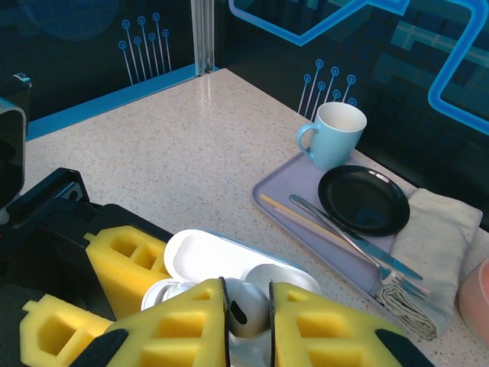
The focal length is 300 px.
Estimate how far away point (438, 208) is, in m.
0.479
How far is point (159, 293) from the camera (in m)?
0.108
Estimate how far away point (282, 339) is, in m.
0.059
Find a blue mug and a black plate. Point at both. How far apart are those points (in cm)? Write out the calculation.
Blue mug: pixel (348, 122), depth ≈ 51.7 cm
Black plate: pixel (361, 198), depth ≈ 50.4 cm
Offset across the image ≈ 13.2 cm
Depth offset = 51.7 − 50.4 = 1.3 cm
Straight-line distance = √(offset across the image² + depth offset²) = √(13.2² + 1.3²) = 13.3 cm
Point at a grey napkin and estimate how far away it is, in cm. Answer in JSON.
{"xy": [432, 245], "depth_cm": 43.7}
